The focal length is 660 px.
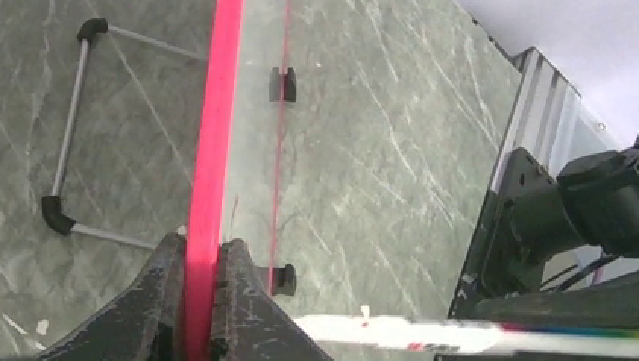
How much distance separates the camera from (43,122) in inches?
15.30

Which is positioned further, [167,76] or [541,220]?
[541,220]

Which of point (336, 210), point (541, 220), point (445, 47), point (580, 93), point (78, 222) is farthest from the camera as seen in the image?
point (580, 93)

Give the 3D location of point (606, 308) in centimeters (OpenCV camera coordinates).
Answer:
(7.8, 3.5, 19.1)

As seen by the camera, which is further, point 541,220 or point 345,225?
point 541,220

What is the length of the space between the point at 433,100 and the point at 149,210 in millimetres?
354

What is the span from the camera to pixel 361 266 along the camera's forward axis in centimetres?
52.0

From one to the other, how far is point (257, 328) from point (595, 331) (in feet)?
0.448

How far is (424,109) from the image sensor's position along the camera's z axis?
25.84 inches

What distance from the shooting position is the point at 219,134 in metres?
0.135

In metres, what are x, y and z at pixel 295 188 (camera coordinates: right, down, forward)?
(-0.020, 0.006, 0.506)

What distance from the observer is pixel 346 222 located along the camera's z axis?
0.529 metres

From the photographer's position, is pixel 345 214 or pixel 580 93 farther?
pixel 580 93

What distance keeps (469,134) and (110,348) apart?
25.17 inches

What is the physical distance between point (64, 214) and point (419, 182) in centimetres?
33.7

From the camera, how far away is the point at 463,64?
73.9 centimetres

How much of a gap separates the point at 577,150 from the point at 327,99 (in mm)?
394

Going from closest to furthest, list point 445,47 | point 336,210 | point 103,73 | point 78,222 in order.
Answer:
1. point 78,222
2. point 103,73
3. point 336,210
4. point 445,47

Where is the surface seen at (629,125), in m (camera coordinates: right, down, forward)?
(0.389, -0.071, 0.885)

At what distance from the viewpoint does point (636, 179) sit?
544 mm

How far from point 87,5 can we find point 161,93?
3.18 inches

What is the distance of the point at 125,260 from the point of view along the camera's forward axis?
1.283 ft

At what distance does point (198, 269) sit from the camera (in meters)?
0.117
